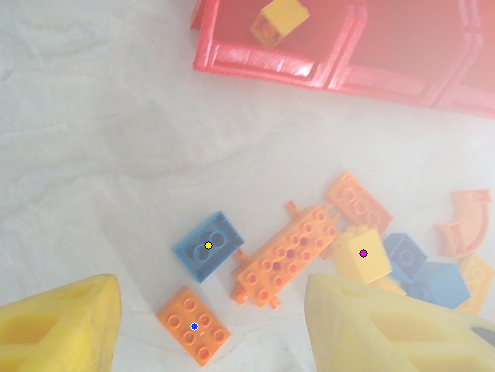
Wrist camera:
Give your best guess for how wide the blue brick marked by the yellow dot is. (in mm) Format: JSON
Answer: {"estimate_mm": 33}
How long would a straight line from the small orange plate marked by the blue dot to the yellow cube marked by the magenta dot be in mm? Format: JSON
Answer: {"estimate_mm": 150}
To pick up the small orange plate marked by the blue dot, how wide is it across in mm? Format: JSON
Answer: {"estimate_mm": 31}
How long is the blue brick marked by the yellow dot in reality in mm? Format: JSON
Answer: {"estimate_mm": 48}
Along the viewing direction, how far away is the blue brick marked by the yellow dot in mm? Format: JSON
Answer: {"estimate_mm": 278}
